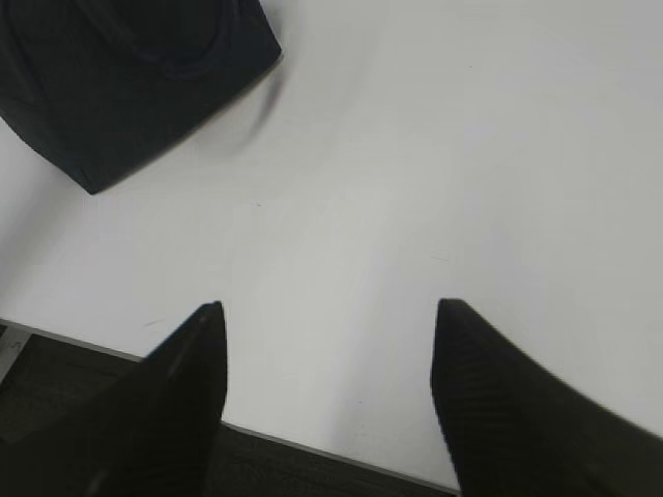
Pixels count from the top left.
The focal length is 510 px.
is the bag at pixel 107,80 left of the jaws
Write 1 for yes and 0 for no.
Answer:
1
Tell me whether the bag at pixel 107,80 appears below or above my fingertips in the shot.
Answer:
The bag at pixel 107,80 appears above the fingertips in the shot.
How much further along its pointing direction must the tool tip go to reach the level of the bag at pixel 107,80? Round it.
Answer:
28 cm more.
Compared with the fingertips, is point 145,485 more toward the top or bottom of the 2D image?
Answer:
Point 145,485 is closer to the bottom edge than the fingertips.
